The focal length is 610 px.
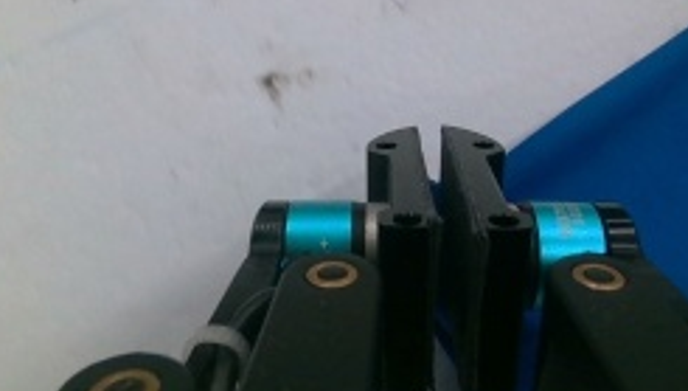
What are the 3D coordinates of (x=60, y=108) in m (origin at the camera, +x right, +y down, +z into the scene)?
(-0.064, -0.020, 0.140)

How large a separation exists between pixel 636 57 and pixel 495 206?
0.311 ft

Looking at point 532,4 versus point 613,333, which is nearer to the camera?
point 613,333

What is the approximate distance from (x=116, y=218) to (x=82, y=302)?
0.018 m

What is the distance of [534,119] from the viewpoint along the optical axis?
0.464 feet

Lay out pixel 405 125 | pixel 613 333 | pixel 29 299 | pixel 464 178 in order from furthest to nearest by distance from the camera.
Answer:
1. pixel 405 125
2. pixel 29 299
3. pixel 464 178
4. pixel 613 333

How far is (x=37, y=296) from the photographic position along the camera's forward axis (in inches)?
4.76

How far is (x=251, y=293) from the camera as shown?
8.2 cm

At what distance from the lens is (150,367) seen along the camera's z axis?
63 mm

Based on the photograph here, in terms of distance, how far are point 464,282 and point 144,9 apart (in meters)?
0.111

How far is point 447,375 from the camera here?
0.105 meters

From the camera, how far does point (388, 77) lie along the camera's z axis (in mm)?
148

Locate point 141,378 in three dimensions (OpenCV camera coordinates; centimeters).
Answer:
(-2.0, 1.8, 6.2)

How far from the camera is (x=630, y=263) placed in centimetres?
7.5

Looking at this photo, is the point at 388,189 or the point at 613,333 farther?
the point at 388,189

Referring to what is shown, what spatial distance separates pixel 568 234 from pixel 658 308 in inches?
0.77

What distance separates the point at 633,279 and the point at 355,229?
0.123 ft

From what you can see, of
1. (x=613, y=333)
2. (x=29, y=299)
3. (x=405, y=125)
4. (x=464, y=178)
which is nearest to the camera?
(x=613, y=333)

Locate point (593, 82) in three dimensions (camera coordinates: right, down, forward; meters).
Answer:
(0.063, -0.028, 0.149)

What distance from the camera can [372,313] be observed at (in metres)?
0.068

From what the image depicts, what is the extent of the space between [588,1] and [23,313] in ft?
0.508

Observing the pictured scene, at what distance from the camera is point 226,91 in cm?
14.4

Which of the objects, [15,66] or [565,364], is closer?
[565,364]
